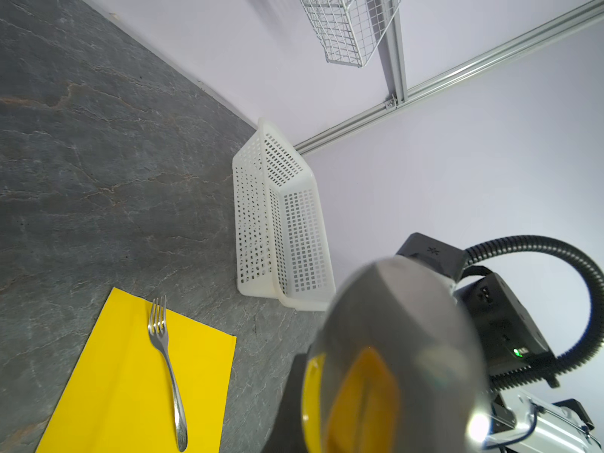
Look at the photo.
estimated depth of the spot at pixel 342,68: 62.6 cm
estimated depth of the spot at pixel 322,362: 8.3 cm
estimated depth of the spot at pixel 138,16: 39.6 cm
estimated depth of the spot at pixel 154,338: 30.4 cm
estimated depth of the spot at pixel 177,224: 38.1 cm
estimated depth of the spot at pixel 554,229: 62.7 cm
